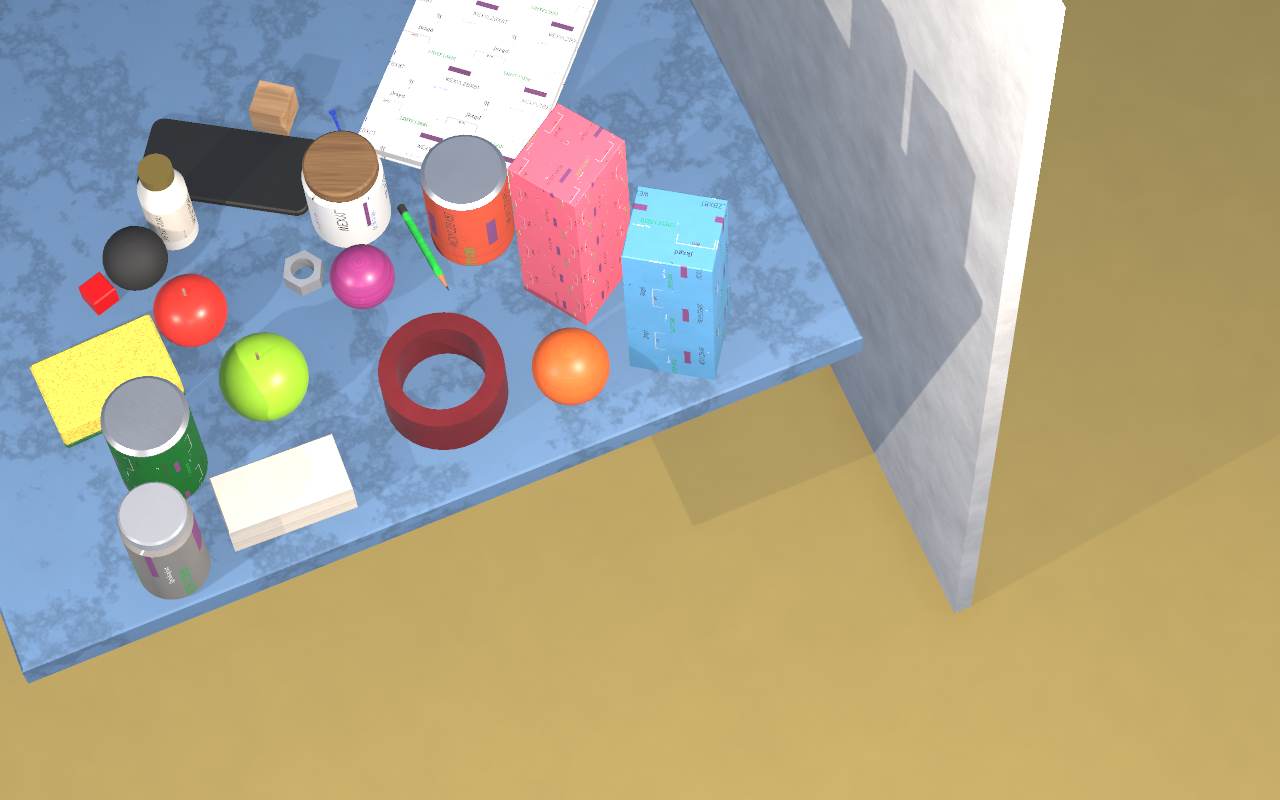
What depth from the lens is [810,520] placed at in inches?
142.51

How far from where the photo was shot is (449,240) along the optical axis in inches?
113.15

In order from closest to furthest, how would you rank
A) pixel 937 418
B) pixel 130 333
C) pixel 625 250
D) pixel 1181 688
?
pixel 625 250 < pixel 130 333 < pixel 937 418 < pixel 1181 688

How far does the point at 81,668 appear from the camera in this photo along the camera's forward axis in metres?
3.573

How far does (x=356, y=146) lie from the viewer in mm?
2858

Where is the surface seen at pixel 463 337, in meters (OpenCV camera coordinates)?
(-0.151, -0.053, 2.840)

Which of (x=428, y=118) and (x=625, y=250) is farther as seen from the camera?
(x=428, y=118)

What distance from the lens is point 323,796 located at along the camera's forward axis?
350.3cm

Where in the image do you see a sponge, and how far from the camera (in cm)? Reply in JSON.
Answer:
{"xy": [98, 374], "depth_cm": 284.3}

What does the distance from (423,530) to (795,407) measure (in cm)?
43.3

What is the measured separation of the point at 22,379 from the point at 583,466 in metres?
0.913

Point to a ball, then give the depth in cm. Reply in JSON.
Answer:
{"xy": [570, 366], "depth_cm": 279.9}

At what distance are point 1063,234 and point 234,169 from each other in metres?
1.165

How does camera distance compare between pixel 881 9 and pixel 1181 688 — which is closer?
pixel 881 9

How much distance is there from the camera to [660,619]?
3576 mm

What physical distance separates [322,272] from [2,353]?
0.941ft

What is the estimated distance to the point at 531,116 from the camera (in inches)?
116.55

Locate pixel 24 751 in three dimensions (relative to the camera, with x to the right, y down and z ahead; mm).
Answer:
(-655, 374, 3535)

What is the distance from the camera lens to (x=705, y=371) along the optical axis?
2.846m
